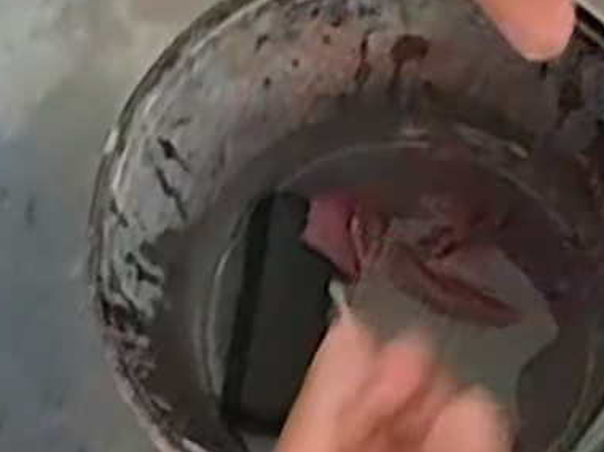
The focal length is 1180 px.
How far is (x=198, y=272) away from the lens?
2.571ft

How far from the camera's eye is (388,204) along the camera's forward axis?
2.633 feet

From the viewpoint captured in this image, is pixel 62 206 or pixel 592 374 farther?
pixel 62 206

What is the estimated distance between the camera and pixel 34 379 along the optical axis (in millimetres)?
943

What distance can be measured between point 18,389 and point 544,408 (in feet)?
1.363

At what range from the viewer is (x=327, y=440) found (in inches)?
13.20

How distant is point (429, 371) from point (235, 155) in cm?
40.0

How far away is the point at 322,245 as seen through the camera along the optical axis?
80.1cm

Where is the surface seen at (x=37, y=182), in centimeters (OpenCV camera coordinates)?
(-20.6, -3.4, 93.9)

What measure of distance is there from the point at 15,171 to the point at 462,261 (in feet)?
1.228

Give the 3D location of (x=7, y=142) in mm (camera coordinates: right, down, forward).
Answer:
(-234, -67, 958)

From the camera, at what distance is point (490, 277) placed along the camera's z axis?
0.799 meters

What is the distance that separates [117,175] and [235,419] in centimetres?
25.6

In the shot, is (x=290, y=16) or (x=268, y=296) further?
(x=268, y=296)

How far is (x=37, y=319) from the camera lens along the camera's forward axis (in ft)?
3.079

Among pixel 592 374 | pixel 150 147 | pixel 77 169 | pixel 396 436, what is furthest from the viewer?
pixel 77 169

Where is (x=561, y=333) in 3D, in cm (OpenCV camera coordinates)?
(17.7, 7.3, 79.5)

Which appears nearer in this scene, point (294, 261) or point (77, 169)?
point (294, 261)

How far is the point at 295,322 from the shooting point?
0.816 metres

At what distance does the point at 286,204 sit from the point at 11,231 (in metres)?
0.263

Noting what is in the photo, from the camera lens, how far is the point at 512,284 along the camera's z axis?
0.797 m

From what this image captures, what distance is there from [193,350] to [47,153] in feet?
0.771

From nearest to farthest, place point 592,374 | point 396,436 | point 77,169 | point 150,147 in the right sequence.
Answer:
point 396,436 < point 150,147 < point 592,374 < point 77,169
